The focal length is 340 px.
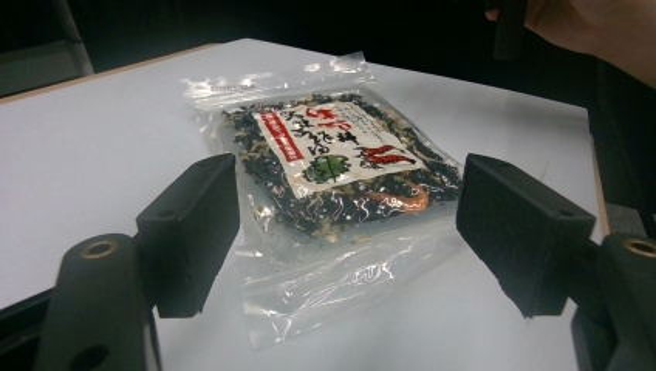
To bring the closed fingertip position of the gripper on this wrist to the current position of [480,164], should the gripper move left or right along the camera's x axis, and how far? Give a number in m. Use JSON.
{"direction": "right", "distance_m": 0.039}

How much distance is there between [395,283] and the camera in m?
0.175

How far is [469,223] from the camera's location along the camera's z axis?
10.2cm

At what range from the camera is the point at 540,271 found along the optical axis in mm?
76

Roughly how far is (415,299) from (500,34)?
0.270m

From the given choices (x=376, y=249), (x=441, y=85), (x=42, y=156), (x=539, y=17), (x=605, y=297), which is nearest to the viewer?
(x=605, y=297)

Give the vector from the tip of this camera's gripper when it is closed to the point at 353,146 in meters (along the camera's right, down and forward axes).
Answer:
(0.015, -0.026, 0.148)

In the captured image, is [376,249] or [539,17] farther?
[539,17]

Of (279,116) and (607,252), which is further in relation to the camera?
(279,116)

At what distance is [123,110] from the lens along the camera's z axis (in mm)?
329

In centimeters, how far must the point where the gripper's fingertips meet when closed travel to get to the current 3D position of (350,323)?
8.5

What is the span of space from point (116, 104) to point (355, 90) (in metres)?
0.247

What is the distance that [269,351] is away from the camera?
0.473ft

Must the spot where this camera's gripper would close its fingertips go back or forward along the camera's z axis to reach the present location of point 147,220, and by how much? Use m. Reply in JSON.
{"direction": "back", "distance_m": 0.038}

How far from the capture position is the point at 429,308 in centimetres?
16.5

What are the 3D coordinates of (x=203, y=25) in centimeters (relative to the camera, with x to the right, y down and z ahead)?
(-49.5, -63.9, 132.8)

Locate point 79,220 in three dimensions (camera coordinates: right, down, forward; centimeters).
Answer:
(-15.1, 2.1, 20.2)

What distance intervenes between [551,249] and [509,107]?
366mm

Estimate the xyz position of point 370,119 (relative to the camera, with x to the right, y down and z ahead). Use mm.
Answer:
(38, -60, 303)

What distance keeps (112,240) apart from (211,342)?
0.095 m

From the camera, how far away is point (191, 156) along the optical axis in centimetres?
26.5

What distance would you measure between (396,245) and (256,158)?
0.370 ft

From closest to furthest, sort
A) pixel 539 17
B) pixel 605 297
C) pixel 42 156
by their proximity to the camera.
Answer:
1. pixel 605 297
2. pixel 42 156
3. pixel 539 17

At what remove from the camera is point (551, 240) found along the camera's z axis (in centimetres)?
7.3

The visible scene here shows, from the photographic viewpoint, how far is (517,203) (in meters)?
0.082

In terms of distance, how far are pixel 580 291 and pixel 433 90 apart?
37.7 cm

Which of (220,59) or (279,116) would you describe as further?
(220,59)
